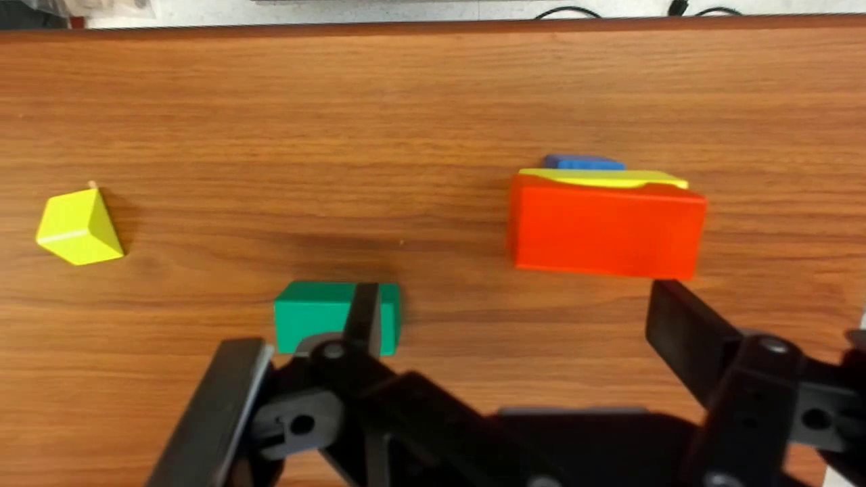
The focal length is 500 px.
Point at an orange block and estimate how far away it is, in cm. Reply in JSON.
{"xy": [584, 228], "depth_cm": 16.9}
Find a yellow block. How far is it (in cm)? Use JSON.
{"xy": [76, 234], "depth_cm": 25.1}
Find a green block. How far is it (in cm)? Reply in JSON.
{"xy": [311, 306], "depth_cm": 24.2}
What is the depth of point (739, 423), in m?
0.084
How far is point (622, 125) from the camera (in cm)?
24.8
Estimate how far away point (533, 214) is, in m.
0.169
